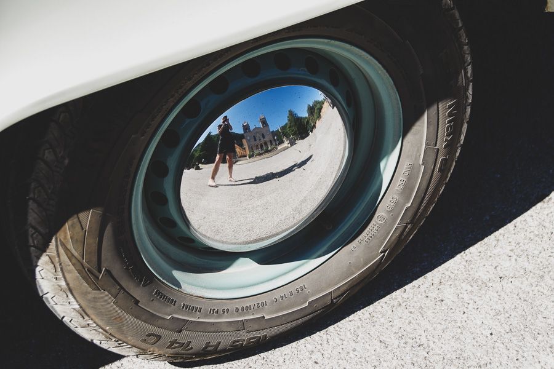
Need to know how long the tire sidewall is before moving on.
A: 174 centimeters
B: 56 centimeters
C: 99 centimeters
D: 306 centimeters
B
Tell me the distance from the viewpoint to the tire sidewall.
A: 195 centimeters
B: 405 centimeters
C: 45 centimeters
D: 94 centimeters
D
